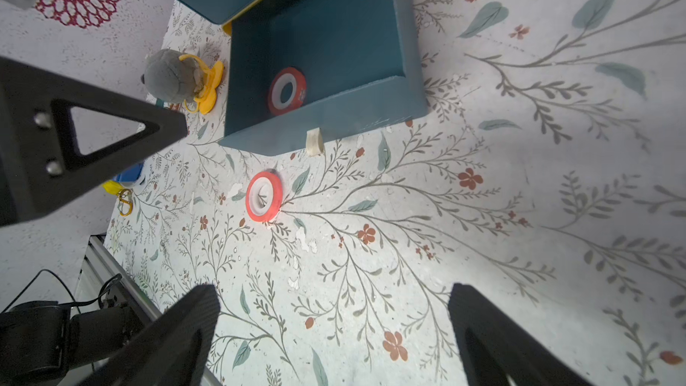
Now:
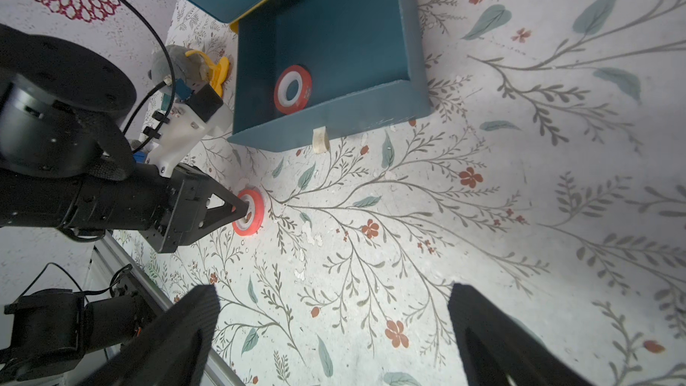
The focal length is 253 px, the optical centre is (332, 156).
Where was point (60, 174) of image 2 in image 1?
moved
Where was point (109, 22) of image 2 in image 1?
[104, 28]
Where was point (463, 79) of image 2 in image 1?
[460, 78]
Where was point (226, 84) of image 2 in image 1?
[220, 88]
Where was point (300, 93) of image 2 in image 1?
[294, 95]
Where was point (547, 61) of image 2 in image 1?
[546, 57]
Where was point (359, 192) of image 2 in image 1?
[355, 195]
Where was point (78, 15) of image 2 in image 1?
[73, 21]
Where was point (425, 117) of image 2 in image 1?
[422, 117]
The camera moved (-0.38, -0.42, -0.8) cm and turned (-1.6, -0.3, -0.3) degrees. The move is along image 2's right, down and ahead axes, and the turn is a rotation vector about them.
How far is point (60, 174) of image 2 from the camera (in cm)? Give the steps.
Match in image 1: it moved, so can't triangulate
Depth ≈ 16.7 cm
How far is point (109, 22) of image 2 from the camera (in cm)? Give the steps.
Match in image 1: (104, 28)
Lens distortion: small, but non-square pixels can throw off triangulation
Depth ≈ 58.8 cm
